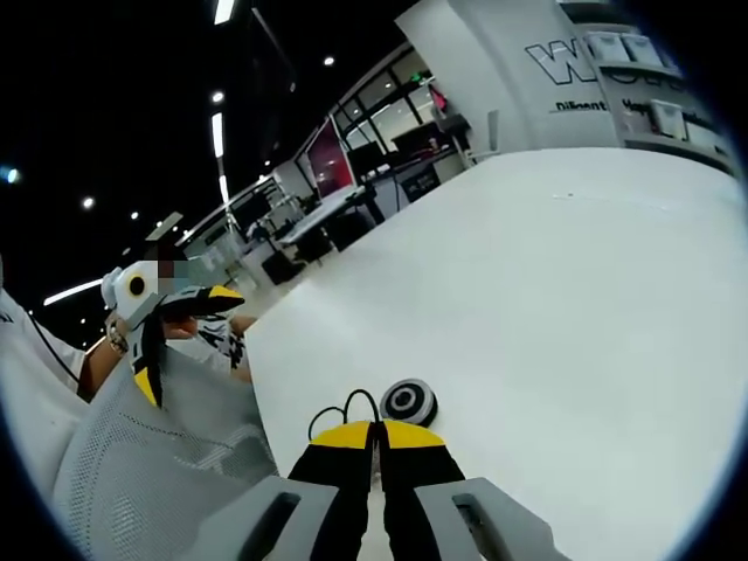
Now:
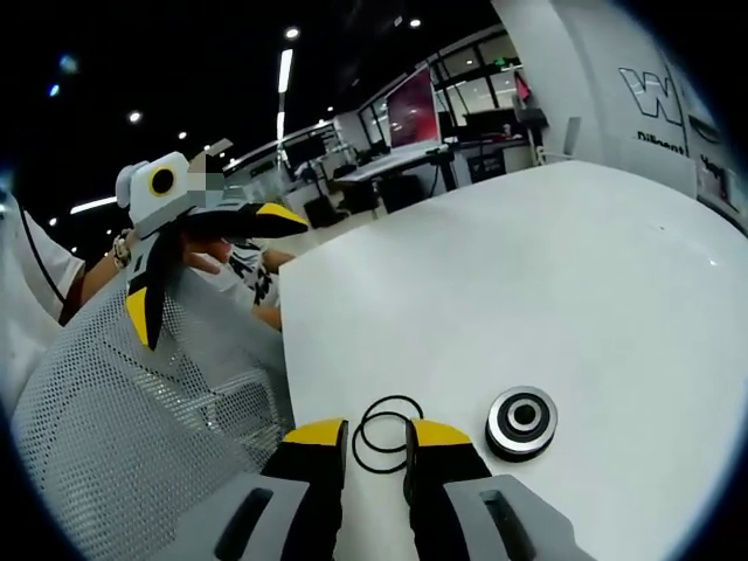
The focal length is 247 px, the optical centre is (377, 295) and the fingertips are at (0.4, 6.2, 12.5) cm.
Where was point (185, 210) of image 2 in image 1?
[158, 302]
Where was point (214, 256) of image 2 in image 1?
[189, 332]
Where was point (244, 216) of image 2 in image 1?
[201, 300]
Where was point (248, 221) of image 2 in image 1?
[205, 302]
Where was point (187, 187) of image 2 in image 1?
[156, 287]
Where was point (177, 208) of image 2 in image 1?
[152, 303]
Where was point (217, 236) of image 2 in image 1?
[187, 316]
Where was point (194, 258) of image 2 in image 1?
[173, 335]
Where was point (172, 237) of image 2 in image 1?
[155, 326]
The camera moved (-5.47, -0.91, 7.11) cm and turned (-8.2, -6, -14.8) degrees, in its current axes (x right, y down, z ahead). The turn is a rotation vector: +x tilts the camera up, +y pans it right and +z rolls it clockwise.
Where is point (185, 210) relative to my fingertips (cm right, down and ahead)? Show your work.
Same point in image 1: (158, 302)
Lens distortion: too large to triangulate
Depth by eye ≈ 17.3 cm
Right of the camera ≈ -18.4 cm
Down from the camera ≈ -8.1 cm
From the fingertips = (right, down, depth) − fingertips = (-18.4, -8.1, 17.3) − (0.4, 6.2, 12.5) = (-18.8, -14.3, 4.8) cm
Between the fingers? no
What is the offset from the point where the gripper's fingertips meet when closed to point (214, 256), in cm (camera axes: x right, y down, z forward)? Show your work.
Same point in image 1: (189, 332)
Lens distortion: too large to triangulate
Depth by eye ≈ 22.1 cm
Right of the camera ≈ -17.5 cm
Down from the camera ≈ -4.2 cm
From the fingertips = (right, down, depth) − fingertips = (-17.5, -4.2, 22.1) − (0.4, 6.2, 12.5) = (-17.9, -10.4, 9.6) cm
Between the fingers? no
